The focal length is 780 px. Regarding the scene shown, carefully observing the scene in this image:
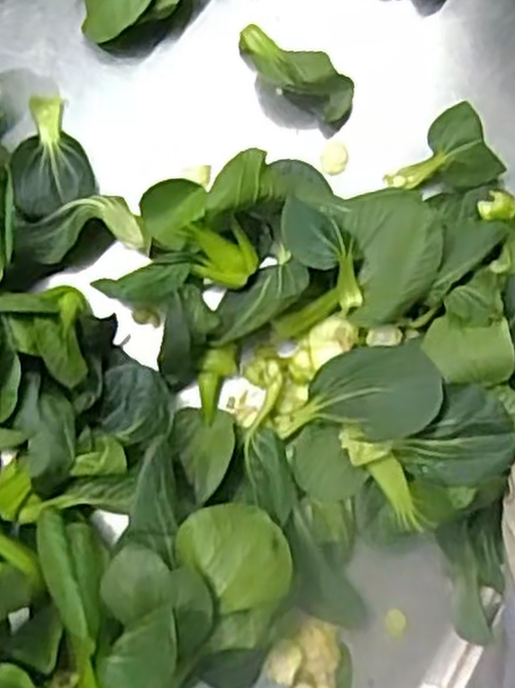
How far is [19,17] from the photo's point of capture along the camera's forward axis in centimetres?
52.2

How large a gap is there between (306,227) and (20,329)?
168mm

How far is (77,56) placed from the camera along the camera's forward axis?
1.713 feet

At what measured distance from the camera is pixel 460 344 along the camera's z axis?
436 millimetres

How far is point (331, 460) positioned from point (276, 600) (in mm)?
79

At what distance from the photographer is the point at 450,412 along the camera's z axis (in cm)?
43.9

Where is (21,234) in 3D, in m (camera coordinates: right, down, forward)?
(-0.142, -0.068, 0.466)

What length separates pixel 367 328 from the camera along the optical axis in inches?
18.23

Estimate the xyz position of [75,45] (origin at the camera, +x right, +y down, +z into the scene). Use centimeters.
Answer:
(-13.0, -21.1, 52.2)

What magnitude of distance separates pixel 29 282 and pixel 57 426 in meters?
0.096

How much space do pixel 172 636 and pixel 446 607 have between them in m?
0.151

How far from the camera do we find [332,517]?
45.3cm

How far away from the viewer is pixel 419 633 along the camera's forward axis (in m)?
0.459

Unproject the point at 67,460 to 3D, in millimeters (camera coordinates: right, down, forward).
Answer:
(-98, 56, 425)

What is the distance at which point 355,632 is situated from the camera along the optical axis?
46.0 centimetres

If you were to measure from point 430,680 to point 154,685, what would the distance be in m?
0.147

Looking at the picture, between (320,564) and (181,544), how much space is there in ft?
0.275

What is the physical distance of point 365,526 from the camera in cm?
45.5
